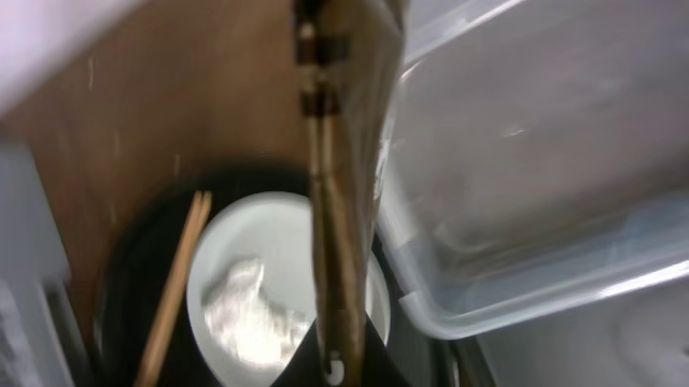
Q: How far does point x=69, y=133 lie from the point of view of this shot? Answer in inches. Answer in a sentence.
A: Relative to the camera, point x=69, y=133 sits at a depth of 14.3 in.
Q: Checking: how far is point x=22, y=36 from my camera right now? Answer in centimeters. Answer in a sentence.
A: The estimated depth of point x=22, y=36 from the camera is 36.5 cm.
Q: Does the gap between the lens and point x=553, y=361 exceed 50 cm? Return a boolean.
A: false
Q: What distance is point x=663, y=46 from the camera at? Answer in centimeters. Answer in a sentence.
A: Measured from the camera, point x=663, y=46 is 21.7 cm away.
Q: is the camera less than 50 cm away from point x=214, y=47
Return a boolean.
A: true
